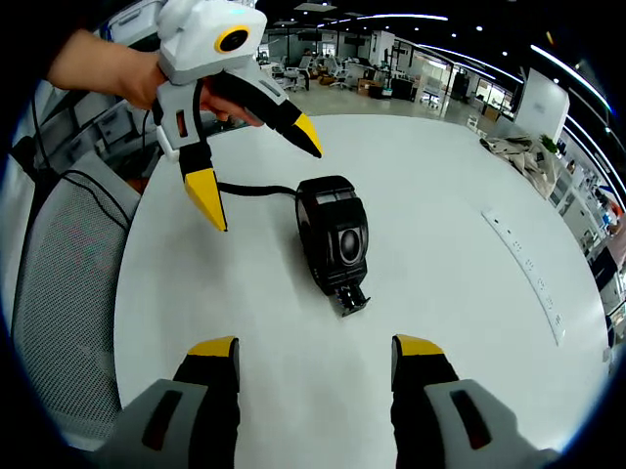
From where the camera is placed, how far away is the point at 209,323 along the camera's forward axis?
6.54 inches

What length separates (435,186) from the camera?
313mm

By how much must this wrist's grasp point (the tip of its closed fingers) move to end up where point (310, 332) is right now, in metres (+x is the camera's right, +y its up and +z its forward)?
(-0.009, -0.018, 0.043)

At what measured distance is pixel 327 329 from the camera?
17.0 cm

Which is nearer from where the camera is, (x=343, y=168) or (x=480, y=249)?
(x=480, y=249)

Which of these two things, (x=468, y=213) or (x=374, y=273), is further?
(x=468, y=213)

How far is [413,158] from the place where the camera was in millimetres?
368

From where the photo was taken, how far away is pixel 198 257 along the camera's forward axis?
211mm

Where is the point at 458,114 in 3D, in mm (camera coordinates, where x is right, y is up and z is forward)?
(3402, 3047, 3409)

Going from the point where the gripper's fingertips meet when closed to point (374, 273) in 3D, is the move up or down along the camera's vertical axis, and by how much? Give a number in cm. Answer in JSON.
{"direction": "up", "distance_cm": 2.9}

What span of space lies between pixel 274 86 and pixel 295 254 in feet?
0.567

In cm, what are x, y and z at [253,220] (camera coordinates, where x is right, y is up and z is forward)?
(-7.8, 2.6, 24.7)

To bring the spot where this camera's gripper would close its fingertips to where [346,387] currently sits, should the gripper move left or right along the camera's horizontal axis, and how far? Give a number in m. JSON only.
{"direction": "right", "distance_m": 0.021}

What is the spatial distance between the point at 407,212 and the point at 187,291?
290 millimetres

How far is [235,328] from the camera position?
166 millimetres

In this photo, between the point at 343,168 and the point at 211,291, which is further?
the point at 343,168

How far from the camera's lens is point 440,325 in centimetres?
16.9

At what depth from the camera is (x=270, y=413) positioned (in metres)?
0.121

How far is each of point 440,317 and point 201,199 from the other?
0.782 feet

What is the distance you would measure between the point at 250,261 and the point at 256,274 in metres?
0.017

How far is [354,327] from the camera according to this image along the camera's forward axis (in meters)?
0.171

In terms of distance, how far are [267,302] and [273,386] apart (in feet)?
0.258

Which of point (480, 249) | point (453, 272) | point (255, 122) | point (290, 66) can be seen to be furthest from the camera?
point (290, 66)

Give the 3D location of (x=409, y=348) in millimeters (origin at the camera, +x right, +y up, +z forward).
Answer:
(42, -49, 78)

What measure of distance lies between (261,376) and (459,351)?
0.621 feet

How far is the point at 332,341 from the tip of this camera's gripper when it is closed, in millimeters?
46

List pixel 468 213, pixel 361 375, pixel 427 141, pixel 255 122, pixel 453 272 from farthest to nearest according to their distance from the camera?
pixel 427 141
pixel 468 213
pixel 453 272
pixel 255 122
pixel 361 375
